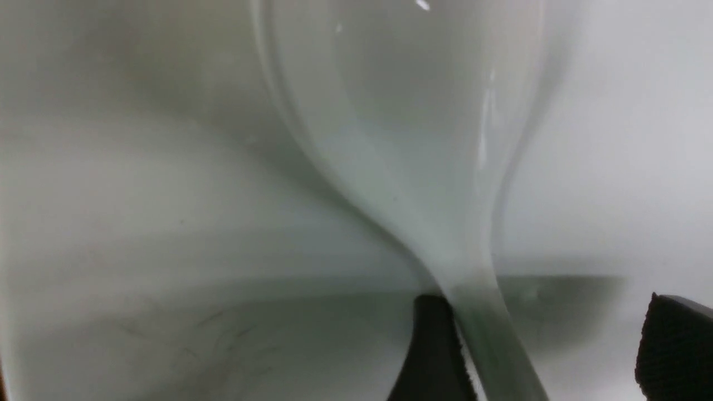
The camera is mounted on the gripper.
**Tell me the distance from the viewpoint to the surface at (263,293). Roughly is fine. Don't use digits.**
ten centimetres

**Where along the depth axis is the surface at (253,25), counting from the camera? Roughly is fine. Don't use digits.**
eight centimetres

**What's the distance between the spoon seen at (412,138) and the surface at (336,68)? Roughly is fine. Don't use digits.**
two centimetres

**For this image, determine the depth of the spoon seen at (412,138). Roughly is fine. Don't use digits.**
ten centimetres

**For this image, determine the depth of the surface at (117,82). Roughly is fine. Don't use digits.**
eight centimetres

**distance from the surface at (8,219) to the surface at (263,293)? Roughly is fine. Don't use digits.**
four centimetres

